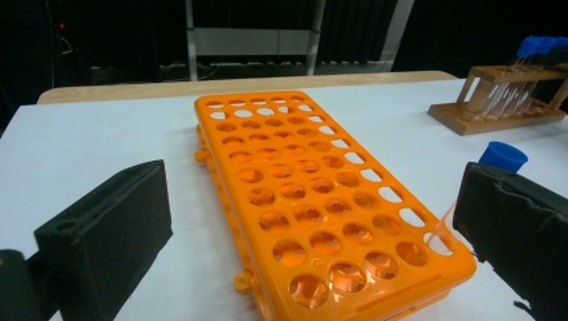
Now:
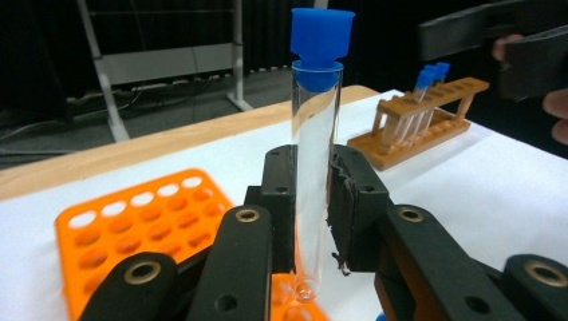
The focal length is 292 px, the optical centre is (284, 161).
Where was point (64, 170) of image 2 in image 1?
[181, 91]
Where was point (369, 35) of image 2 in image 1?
[455, 33]
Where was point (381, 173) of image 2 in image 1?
[461, 137]
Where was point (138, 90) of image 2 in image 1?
[216, 65]
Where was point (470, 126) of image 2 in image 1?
[564, 117]
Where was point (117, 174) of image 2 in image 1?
hidden
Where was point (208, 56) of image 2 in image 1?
[286, 40]
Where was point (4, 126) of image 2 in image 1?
[106, 80]
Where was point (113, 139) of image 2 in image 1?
hidden
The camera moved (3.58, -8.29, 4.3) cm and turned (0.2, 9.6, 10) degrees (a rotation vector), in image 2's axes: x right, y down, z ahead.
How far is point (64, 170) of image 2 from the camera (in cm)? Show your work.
In image 1: (181, 91)
Lens distortion: small
Corrected for the turn = (181, 91) rotated by (-0.2, -9.6, -10) degrees = (110, 111)
Parallax in y = 111 - 170 = -59 px
Pixels from centre = 111 - 161 = -50 px
Depth = (focal length · move down - pixels from centre · move ahead) / parallax = (292 · (-8.29) - (-50) · 4.3) / (-59) = (-2420.68 - (-215)) / (-59) = -2205.68 / (-59) = 37.4 cm
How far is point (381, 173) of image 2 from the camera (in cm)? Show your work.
In image 1: (461, 137)
Lens distortion: small
Corrected for the turn = (461, 137) rotated by (-0.2, -9.6, -10) degrees = (394, 116)
Parallax in y = 116 - 173 = -57 px
Pixels from centre = 116 - 161 = -45 px
Depth = (focal length · move down - pixels from centre · move ahead) / parallax = (292 · (-8.29) - (-45) · 4.3) / (-57) = (-2420.68 - (-193.5)) / (-57) = -2227.18 / (-57) = 39.1 cm
